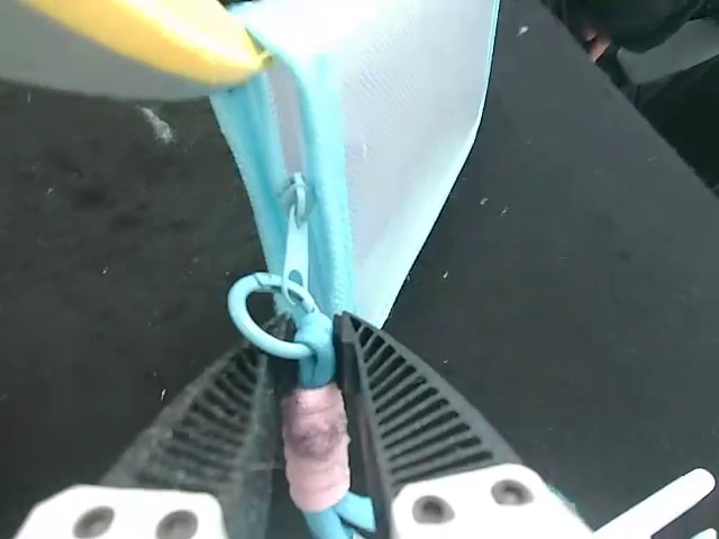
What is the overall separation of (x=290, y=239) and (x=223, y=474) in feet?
0.18

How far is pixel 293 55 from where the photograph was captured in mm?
103

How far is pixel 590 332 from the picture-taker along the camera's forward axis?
26.0 centimetres

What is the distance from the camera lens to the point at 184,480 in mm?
85

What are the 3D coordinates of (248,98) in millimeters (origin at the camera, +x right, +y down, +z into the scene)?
(-25, -36, 107)

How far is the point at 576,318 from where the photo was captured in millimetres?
261

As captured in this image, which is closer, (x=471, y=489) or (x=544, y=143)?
(x=471, y=489)

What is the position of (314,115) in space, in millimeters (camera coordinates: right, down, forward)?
(-12, -34, 111)

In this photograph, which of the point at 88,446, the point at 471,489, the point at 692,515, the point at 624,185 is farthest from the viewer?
the point at 624,185

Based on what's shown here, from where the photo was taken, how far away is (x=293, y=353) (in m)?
0.12

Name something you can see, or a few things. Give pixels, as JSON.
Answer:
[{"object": "zip cord", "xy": [311, 431]}]

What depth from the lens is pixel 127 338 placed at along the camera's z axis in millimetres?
182

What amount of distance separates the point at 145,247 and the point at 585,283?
0.715 ft

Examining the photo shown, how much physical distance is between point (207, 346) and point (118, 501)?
117 millimetres

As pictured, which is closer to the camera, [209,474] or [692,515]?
[209,474]

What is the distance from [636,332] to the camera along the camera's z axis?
27.1cm

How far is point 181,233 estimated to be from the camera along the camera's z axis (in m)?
0.20

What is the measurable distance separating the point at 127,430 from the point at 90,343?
1.32 inches
